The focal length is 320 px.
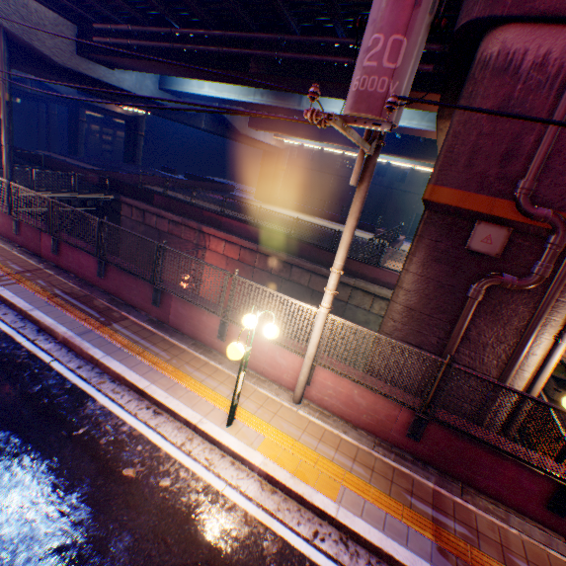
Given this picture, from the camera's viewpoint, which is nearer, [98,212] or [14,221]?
[14,221]

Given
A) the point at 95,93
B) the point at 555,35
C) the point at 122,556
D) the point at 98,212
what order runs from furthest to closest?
the point at 98,212
the point at 95,93
the point at 555,35
the point at 122,556

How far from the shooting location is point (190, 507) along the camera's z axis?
15.4 feet

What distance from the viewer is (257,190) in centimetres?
4239

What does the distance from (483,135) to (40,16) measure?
19.2 meters

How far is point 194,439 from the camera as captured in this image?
5772 millimetres

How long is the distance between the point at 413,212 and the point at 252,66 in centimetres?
3865

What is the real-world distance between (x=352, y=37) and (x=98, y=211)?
2241 cm

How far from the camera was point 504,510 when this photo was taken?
5.78m

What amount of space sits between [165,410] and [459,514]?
18.0 feet

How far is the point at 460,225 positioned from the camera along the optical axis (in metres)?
6.55

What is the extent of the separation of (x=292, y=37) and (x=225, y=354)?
1075 cm

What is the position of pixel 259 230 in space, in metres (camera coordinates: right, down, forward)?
(-1.46, -3.19, 19.01)

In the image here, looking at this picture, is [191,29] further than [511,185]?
Yes

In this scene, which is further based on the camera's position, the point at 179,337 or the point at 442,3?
the point at 179,337

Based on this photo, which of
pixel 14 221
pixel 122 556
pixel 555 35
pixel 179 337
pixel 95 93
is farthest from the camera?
pixel 95 93

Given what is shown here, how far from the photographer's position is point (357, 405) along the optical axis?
671 cm

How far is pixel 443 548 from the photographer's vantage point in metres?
4.90

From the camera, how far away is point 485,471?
232 inches

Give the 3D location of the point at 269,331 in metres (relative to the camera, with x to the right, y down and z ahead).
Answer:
(-0.25, 0.83, 5.48)

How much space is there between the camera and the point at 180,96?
21552 mm

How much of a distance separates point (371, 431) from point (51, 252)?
11087 mm

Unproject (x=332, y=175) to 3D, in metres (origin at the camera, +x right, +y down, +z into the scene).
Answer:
(7.51, -16.60, 48.50)
